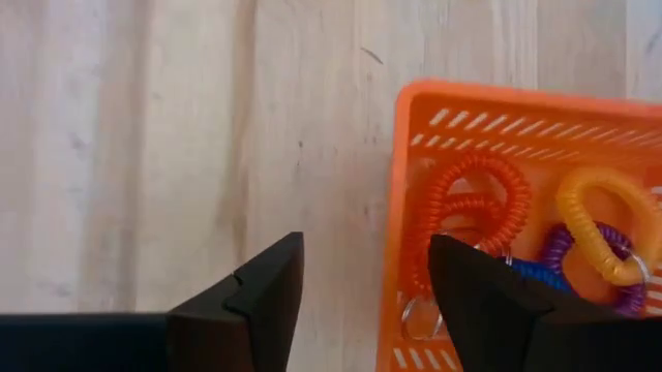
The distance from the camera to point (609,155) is 14.2 centimetres.
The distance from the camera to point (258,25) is 16.0 centimetres.
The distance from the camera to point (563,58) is 16.5 centimetres.
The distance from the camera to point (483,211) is 14.7 centimetres.
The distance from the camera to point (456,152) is 14.8 centimetres.
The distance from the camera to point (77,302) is 14.8 centimetres.
